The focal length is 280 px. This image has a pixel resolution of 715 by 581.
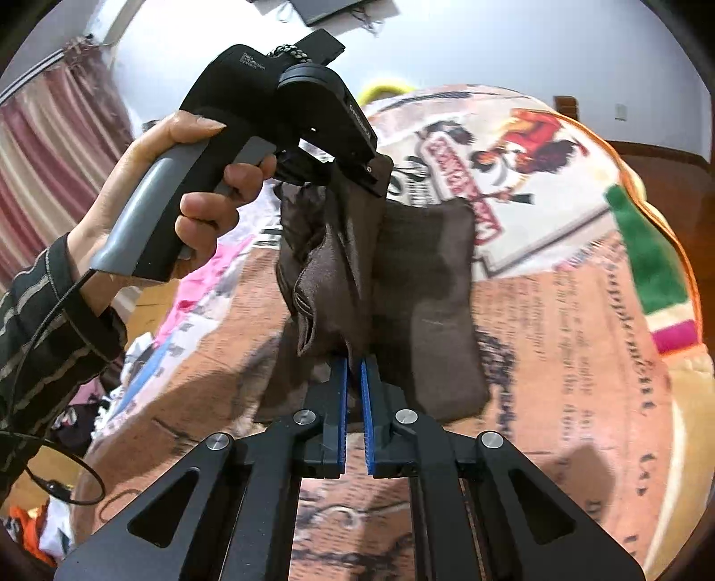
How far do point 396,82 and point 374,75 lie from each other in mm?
110

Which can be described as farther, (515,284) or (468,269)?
(468,269)

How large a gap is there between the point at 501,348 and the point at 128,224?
230mm

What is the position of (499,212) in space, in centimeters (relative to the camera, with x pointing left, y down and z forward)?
(-16.7, -9.4, 26.3)

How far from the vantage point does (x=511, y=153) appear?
284mm

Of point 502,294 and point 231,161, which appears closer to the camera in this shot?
point 231,161

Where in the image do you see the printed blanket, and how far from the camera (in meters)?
(581, 358), 0.124 meters

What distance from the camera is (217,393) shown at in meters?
0.21

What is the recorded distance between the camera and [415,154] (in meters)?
0.43

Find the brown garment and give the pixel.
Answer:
(420, 286)

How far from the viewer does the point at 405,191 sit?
36.4cm

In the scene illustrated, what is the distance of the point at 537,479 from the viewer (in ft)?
0.15

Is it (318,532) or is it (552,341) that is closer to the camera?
(318,532)

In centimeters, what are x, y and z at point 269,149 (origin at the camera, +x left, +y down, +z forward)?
(4.3, -8.0, 12.9)

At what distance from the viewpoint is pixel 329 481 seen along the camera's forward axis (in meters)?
0.15

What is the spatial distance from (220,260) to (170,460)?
0.37 metres

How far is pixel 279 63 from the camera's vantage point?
0.320ft

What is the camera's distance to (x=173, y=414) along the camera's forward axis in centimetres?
20.0

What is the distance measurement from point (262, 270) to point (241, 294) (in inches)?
1.50
